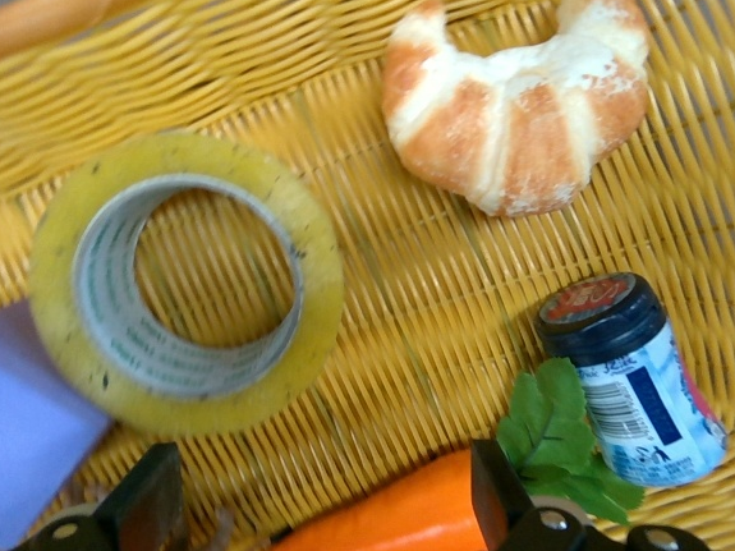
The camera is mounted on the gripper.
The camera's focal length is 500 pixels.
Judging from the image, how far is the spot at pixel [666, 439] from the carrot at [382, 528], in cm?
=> 12.3 centimetres
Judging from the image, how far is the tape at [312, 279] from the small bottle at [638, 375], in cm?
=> 12.9 centimetres
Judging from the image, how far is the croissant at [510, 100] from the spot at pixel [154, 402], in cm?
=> 17.0 centimetres
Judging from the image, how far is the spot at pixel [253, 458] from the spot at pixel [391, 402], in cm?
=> 7.3 centimetres
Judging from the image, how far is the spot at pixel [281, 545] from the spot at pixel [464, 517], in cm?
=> 9.0 centimetres
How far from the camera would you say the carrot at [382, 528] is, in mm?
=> 220 millimetres
